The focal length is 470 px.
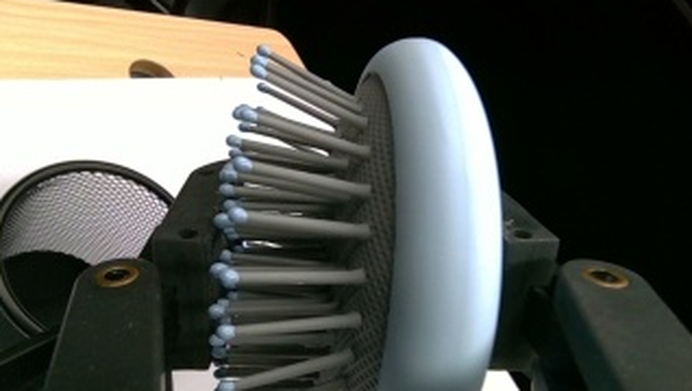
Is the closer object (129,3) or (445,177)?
(445,177)

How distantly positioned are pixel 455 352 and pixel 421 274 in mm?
12

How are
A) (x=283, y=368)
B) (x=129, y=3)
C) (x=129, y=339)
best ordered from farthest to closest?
(x=129, y=3) > (x=283, y=368) > (x=129, y=339)

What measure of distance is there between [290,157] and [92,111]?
304 millimetres

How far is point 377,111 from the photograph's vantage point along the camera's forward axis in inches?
3.60

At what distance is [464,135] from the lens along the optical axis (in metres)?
0.076

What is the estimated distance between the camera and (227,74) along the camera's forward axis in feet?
1.634

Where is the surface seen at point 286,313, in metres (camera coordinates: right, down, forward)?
(-0.011, 0.021, 0.084)

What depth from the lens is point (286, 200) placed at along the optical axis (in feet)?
0.295

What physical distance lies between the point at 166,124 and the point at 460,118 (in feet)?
1.135

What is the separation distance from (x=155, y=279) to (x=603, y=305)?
0.221ft

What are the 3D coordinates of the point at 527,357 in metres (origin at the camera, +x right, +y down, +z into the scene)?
(0.033, 0.030, 0.090)

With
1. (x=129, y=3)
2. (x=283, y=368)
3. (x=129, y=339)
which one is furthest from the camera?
(x=129, y=3)

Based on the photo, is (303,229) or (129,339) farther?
(303,229)

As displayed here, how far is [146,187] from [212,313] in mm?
159

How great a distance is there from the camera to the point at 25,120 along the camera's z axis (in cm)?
29.2

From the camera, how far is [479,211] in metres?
0.073

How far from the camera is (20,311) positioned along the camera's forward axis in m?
0.157

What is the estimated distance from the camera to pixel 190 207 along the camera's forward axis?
0.091 meters

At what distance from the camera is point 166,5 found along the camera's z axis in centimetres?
82.5

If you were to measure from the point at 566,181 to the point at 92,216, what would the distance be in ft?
3.372

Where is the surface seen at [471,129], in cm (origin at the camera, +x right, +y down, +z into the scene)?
(2.0, -1.1, 7.7)
